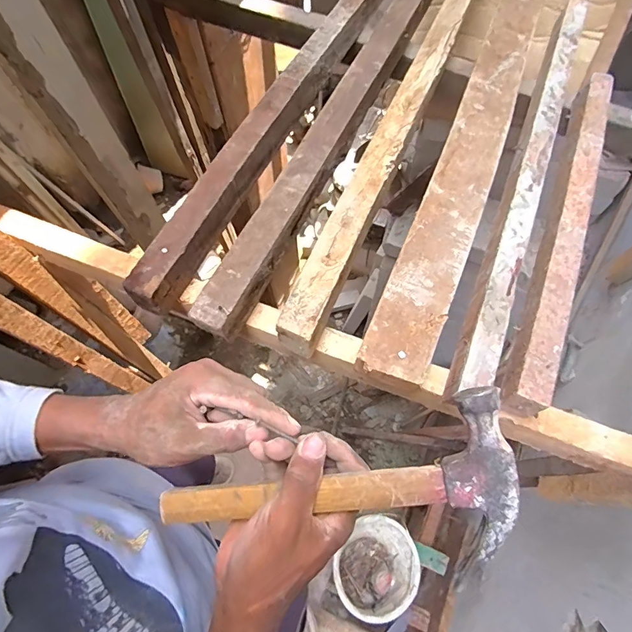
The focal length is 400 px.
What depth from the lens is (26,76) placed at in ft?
3.47

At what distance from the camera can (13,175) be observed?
1845 mm

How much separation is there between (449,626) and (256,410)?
1.21 m

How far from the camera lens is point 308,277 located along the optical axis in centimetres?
44.5

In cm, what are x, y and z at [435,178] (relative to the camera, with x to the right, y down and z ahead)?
(15.9, -18.3, 52.6)

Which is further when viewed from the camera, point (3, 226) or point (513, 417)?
point (3, 226)

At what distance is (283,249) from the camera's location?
20.09 inches

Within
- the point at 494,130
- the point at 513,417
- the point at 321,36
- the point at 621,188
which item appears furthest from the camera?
the point at 621,188

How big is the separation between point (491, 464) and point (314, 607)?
1228 millimetres

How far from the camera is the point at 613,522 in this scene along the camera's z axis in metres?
0.69

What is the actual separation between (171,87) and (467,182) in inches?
56.12

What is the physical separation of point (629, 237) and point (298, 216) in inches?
38.51

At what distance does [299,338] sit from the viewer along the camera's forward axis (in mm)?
421

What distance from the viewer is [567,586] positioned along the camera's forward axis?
76.1 centimetres

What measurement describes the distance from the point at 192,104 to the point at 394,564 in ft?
4.83

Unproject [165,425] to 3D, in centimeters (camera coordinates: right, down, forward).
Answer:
(-11.3, 8.2, 30.8)

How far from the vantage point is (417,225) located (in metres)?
0.49

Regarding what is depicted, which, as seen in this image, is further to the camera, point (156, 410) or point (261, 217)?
point (261, 217)

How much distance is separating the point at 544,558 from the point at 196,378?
0.93 metres

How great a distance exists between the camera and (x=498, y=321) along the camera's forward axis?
435mm

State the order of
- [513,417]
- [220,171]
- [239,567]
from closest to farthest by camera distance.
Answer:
[239,567], [513,417], [220,171]

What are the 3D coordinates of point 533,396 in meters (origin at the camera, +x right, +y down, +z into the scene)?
(0.218, 0.081, 0.396)

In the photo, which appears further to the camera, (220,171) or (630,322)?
(630,322)
